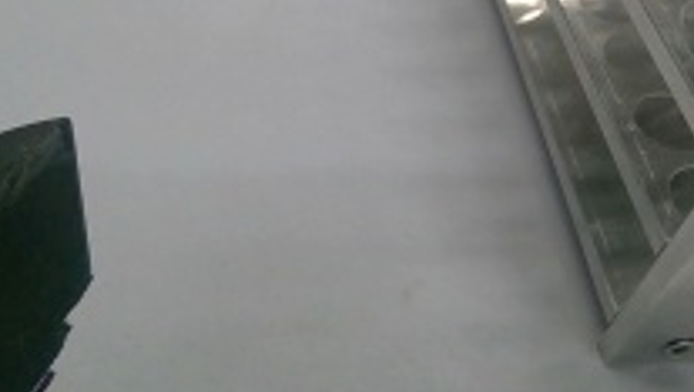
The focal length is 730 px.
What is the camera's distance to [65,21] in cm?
25.1

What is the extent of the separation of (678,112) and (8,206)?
126mm

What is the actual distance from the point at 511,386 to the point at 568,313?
27 mm

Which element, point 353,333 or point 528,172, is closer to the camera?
point 353,333

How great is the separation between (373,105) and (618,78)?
82mm

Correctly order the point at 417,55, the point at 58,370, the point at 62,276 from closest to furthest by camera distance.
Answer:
the point at 62,276 < the point at 58,370 < the point at 417,55

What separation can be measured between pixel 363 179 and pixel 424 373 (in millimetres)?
61

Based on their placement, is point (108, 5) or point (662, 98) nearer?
point (662, 98)

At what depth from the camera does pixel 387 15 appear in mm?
260

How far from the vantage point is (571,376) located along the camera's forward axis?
180mm

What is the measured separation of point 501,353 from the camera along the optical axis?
0.183 meters

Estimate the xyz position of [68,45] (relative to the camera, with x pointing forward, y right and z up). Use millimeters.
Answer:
(244, -94, 51)

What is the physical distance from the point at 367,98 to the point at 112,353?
10.9 cm

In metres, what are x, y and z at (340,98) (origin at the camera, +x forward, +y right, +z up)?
(0.234, -0.002, 0.032)

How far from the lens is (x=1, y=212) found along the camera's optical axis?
0.237ft

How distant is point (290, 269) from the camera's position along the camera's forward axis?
19.5cm

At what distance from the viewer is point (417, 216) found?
0.680ft

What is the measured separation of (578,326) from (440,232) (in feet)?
0.142

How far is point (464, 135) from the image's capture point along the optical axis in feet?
0.742

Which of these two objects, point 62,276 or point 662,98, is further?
point 662,98

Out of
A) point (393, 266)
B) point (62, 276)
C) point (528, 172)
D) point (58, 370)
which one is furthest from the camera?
point (528, 172)

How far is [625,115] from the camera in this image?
171mm

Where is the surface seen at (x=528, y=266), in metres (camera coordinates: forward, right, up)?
(0.199, 0.049, -0.019)
